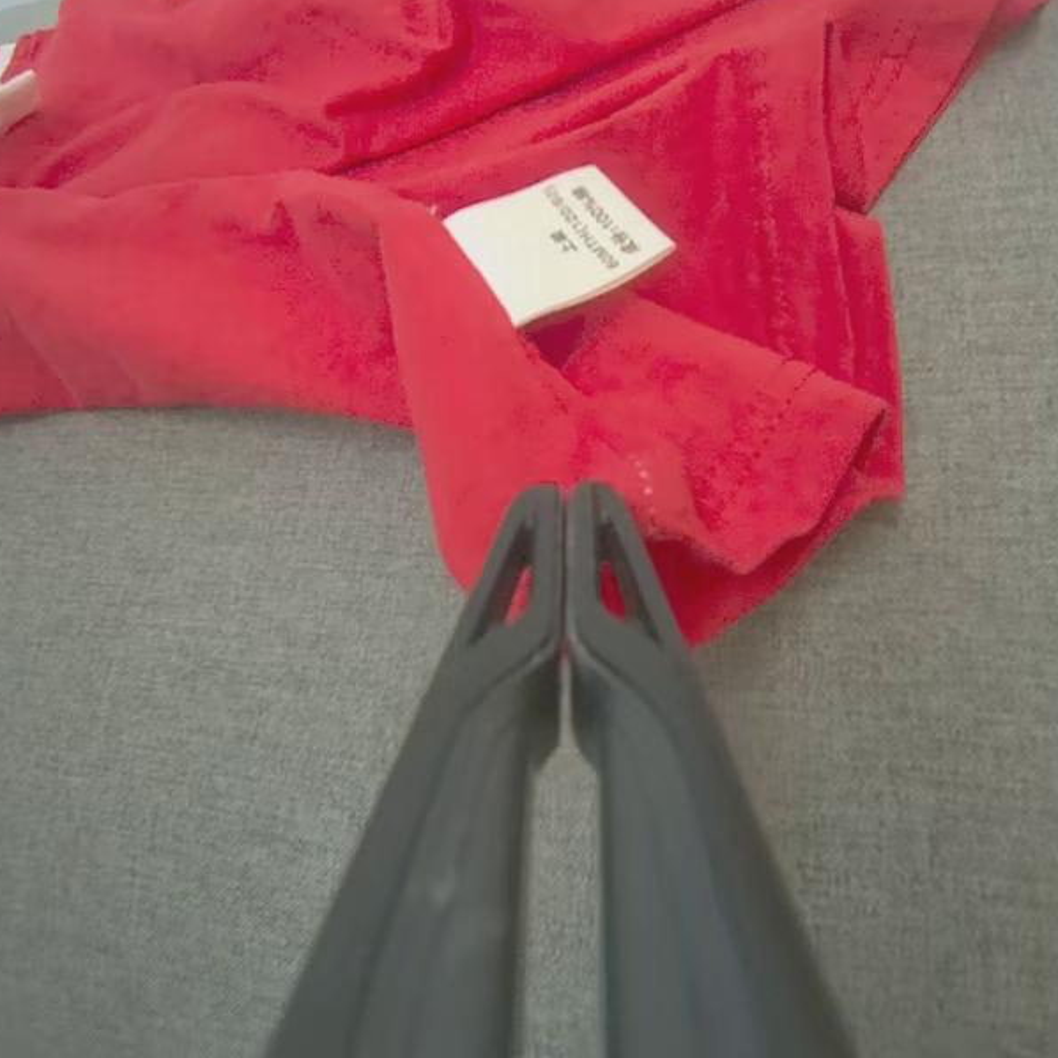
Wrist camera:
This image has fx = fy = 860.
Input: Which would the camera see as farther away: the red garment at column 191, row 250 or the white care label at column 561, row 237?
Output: The red garment lies farther out.
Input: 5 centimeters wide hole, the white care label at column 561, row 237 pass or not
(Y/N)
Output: Y
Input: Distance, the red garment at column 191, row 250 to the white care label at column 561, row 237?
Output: I'd say 10.6 centimeters.
